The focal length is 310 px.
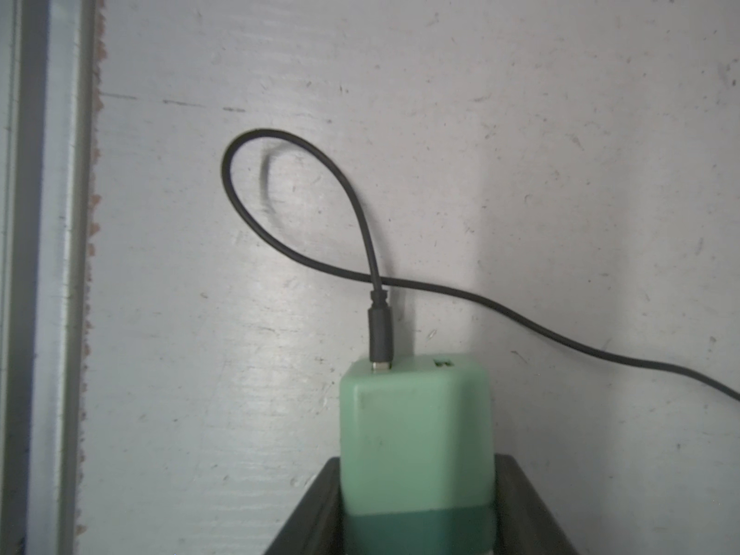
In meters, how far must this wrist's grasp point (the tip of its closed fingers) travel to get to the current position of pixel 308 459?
0.034

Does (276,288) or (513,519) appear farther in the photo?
(276,288)

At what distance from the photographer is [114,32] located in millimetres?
104

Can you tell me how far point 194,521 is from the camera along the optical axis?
0.338ft

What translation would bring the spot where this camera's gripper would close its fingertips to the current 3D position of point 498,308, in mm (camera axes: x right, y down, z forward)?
(32, -44, 10)

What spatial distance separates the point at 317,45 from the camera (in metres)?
0.104

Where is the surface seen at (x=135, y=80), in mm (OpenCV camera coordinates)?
(-73, -57, 104)

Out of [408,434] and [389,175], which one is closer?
[408,434]

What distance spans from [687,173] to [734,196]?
0.80 inches

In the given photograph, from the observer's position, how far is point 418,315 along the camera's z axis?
0.104 metres

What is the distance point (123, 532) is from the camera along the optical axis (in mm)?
103

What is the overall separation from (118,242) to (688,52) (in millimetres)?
204

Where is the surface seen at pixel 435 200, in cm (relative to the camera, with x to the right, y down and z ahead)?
(2.3, -2.4, 10.4)

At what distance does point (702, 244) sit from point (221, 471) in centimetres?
18.4

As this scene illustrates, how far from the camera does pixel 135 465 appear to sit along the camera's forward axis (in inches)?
4.07

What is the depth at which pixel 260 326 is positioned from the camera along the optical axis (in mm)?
104

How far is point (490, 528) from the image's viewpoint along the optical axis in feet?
0.233

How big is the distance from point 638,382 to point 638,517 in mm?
47

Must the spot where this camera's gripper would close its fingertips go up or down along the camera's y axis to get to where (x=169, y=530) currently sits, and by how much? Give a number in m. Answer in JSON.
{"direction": "down", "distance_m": 0.023}

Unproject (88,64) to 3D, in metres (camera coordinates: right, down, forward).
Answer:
(-0.086, -0.061, 0.104)

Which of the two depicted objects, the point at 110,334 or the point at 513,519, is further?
the point at 110,334

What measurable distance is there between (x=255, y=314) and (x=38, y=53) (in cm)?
9.7

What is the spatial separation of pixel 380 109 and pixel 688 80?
0.112 meters

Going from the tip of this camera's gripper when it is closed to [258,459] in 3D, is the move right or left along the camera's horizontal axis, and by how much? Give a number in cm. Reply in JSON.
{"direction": "left", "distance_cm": 4.8}

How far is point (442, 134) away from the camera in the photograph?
104 millimetres
